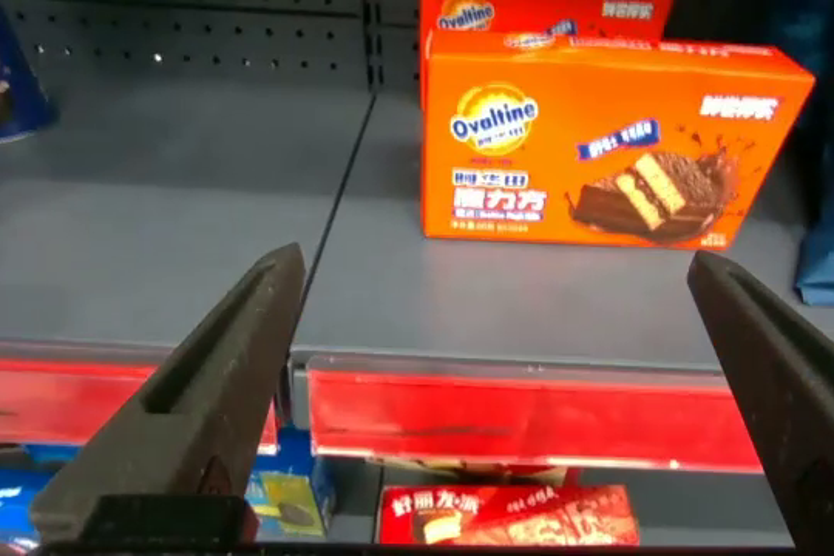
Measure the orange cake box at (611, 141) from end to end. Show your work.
Physical size ≈ 17.5 cm
Opposite edges: (426, 133), (777, 149)
Size in pixels = √((777 - 426)² + (149 - 133)²) = 351 px
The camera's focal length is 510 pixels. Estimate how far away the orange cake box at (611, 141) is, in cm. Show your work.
Distance from the camera = focal length × physical size / size in pixels = 510 × 17.5 / 351 = 25.4 cm
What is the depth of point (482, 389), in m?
0.223
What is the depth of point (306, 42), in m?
0.411
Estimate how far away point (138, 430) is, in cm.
7.2
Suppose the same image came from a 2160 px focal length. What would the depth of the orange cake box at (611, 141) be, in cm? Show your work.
Distance from the camera = focal length × physical size / size in pixels = 2160 × 17.5 / 351 = 107.7 cm
